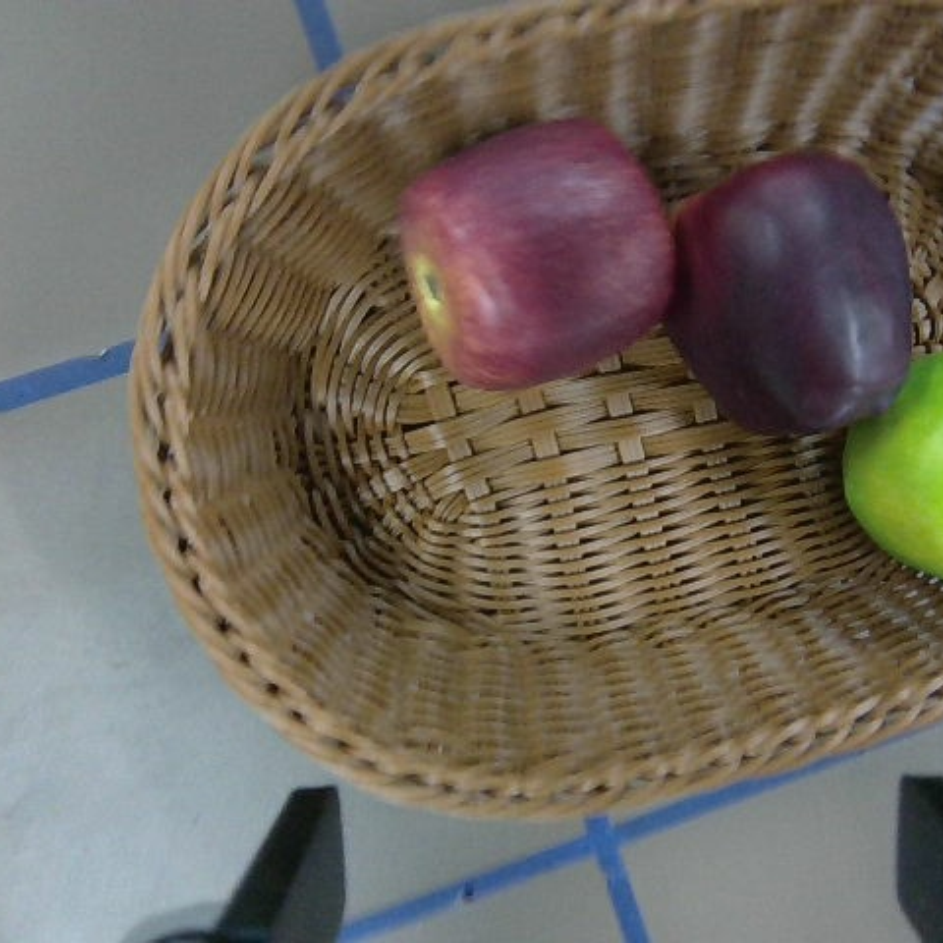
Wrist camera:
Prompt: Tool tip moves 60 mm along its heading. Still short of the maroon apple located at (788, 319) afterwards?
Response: Yep

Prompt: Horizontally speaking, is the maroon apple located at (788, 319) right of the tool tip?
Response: Yep

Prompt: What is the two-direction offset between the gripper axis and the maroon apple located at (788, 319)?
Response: 55 mm right / 89 mm up

